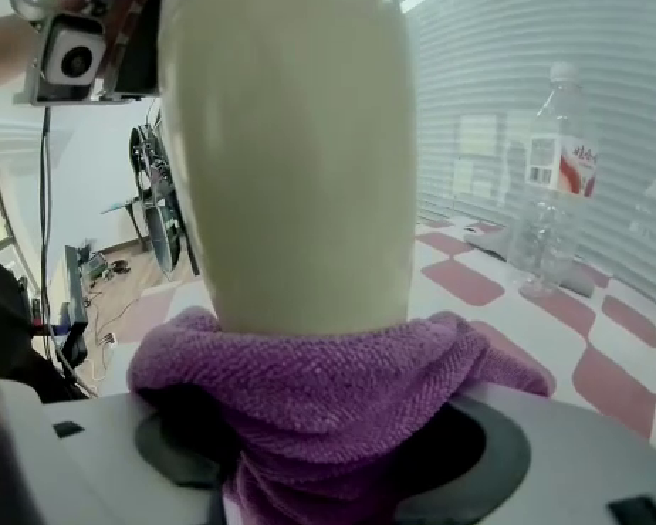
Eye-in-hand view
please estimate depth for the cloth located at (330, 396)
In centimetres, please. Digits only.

4.7

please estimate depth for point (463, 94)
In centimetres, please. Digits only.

35.2

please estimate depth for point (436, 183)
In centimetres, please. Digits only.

50.2

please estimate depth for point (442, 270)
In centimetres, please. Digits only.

23.9

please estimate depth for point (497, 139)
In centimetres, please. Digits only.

32.8

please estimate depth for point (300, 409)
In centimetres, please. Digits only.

4.6

